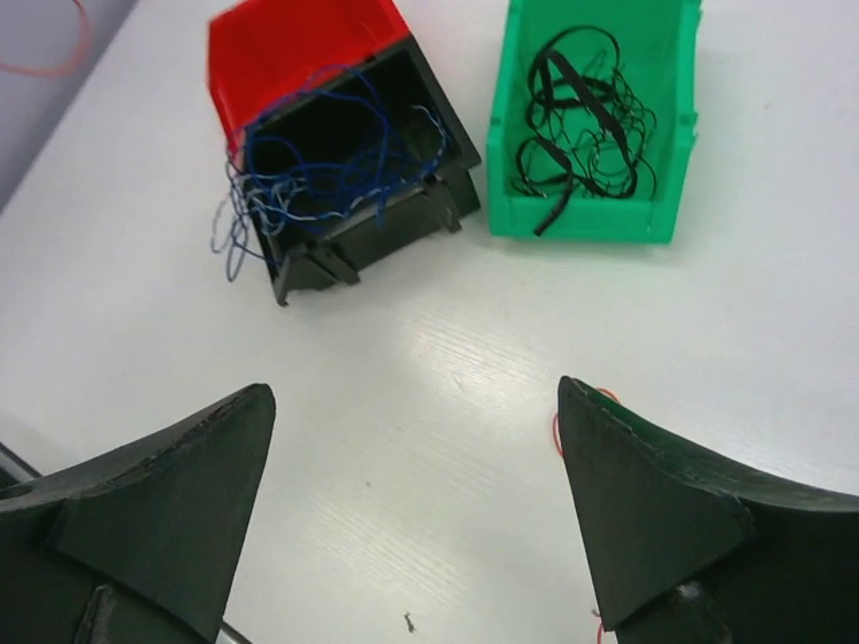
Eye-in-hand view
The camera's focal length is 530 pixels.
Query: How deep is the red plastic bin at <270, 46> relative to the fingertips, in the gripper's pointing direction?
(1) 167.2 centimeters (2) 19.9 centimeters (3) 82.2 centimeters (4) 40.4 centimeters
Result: (4)
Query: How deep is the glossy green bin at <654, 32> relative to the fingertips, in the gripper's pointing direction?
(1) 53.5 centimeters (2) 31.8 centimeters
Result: (2)
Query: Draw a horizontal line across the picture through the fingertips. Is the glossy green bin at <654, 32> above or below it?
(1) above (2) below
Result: (1)
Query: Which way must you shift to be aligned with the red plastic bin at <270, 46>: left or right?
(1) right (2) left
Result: (2)
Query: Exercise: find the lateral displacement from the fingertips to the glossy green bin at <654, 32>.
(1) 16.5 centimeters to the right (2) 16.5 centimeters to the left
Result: (1)
